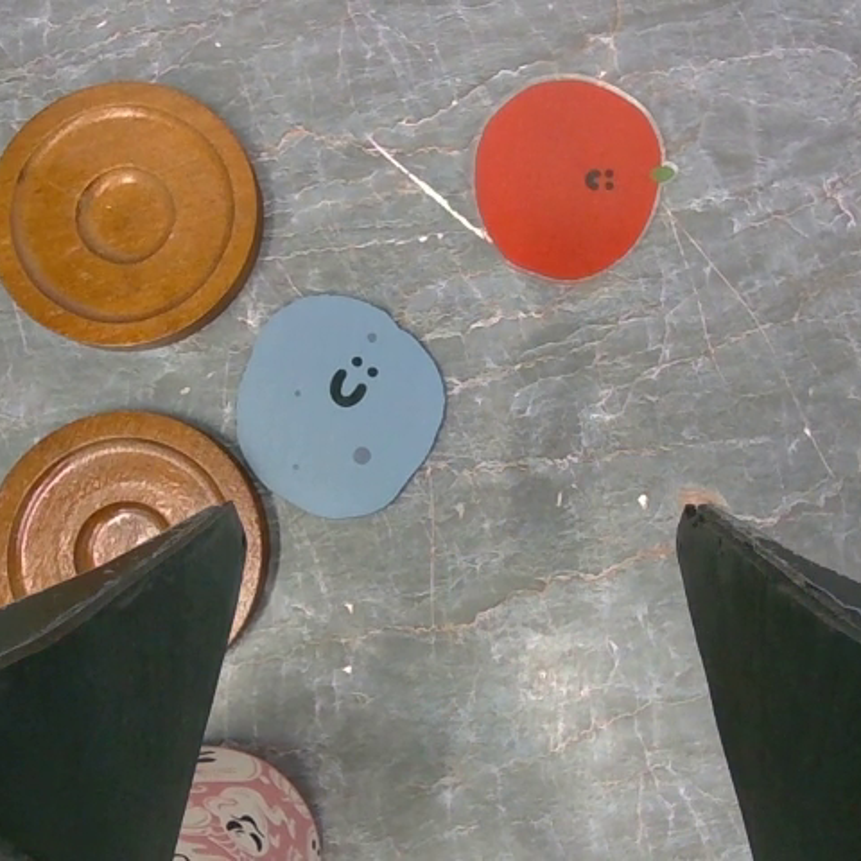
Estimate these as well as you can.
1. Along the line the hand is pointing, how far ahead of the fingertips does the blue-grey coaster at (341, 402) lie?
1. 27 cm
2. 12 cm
2
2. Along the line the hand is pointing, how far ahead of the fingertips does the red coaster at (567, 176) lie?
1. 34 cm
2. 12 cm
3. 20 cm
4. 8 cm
3
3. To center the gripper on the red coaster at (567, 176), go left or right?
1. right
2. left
1
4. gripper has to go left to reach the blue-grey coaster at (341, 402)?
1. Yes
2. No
1
